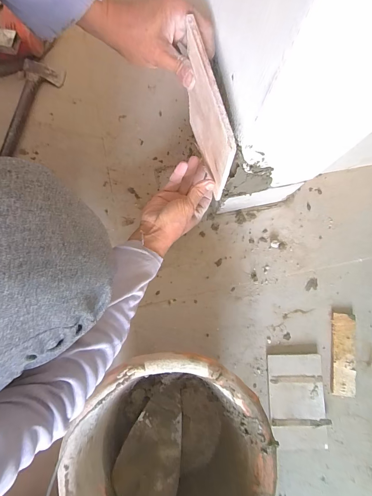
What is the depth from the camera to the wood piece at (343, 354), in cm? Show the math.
Edges: (343, 313), (343, 397)
Real size across the line of sight ≈ 15.7 cm
Size in the image = 397 − 313 = 84 px
Focal length ≈ 270 px
Depth = focal length × real size / size in the image = 270 × 15.7 / 84 = 50.5 cm
